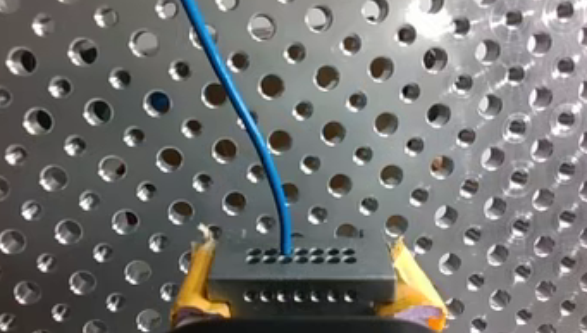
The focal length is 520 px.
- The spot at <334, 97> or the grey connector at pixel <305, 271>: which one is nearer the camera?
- For the spot at <334, 97> versus the grey connector at pixel <305, 271>, closer to the camera is the grey connector at pixel <305, 271>.
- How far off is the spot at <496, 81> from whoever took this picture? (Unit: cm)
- Along the camera's viewing axis, the spot at <496, 81> is 19.6 cm out.
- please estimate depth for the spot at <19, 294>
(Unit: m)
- The spot at <19, 294> lies at roughly 0.191 m from the camera.
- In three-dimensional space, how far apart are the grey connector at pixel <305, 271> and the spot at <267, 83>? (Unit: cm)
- The direct distance between the grey connector at pixel <305, 271> and the spot at <267, 83> works out to 8.9 cm.
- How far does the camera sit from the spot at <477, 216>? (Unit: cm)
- The depth of the spot at <477, 216> is 20.6 cm.
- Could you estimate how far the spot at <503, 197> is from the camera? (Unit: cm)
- The camera is separated from the spot at <503, 197> by 20.6 cm.
